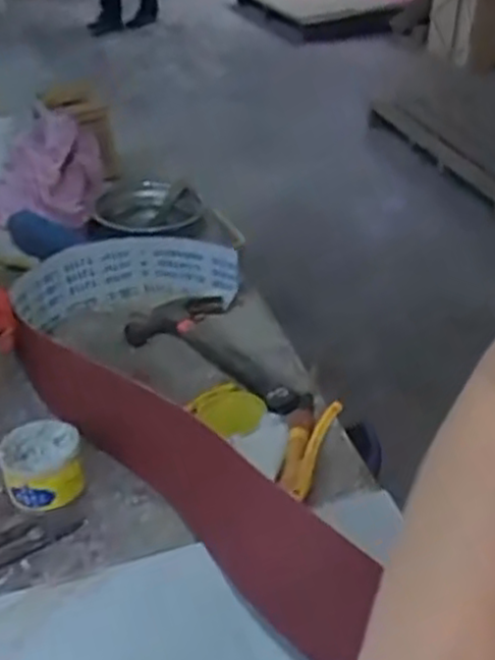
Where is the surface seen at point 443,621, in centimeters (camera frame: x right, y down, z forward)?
(8.5, 12.6, 31.9)

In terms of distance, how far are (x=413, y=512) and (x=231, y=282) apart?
0.670m

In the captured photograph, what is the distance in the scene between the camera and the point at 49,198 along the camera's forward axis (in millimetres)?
1148

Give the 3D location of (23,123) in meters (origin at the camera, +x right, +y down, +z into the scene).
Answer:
(-0.365, -0.337, 1.255)

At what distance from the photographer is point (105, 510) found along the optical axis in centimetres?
75.1

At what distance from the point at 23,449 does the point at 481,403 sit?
53.5 cm

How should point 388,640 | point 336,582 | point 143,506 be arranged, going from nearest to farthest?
point 388,640 → point 336,582 → point 143,506

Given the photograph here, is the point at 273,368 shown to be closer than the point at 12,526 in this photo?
No

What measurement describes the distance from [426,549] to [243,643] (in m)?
0.310

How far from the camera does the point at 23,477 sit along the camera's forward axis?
723 mm

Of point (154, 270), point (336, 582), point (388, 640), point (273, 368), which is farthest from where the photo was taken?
point (154, 270)

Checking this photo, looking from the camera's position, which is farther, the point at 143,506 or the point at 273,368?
the point at 273,368

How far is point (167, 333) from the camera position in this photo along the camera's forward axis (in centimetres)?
96.3

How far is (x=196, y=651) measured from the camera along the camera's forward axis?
59.8cm

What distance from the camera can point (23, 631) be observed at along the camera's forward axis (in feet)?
2.006

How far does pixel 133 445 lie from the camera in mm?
773

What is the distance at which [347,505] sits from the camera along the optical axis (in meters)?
0.720

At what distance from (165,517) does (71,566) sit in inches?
3.86

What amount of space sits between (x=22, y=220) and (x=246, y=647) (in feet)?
2.409

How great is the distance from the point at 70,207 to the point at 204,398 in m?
0.449

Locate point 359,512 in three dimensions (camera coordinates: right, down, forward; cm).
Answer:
(10.7, 17.5, 71.1)

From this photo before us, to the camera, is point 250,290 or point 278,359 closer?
point 278,359

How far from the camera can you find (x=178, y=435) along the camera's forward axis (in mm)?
747
